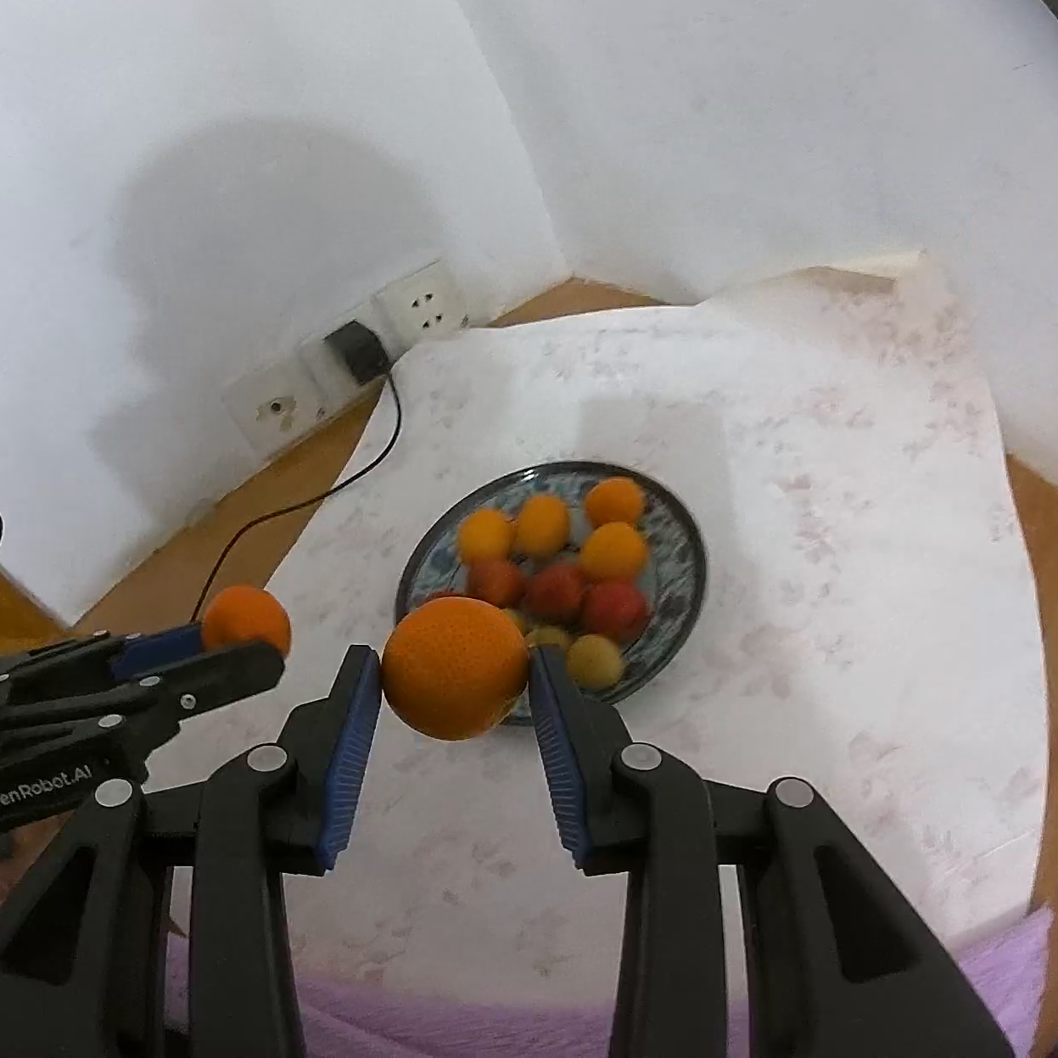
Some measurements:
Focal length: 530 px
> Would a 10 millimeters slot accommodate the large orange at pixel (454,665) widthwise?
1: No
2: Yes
1
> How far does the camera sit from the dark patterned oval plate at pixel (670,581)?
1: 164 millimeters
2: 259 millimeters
2
